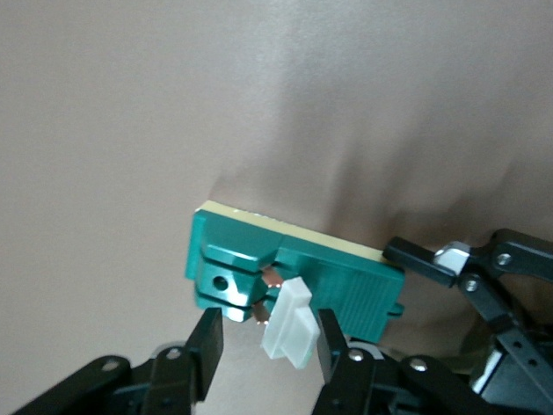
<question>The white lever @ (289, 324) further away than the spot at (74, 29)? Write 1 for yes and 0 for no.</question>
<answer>0</answer>
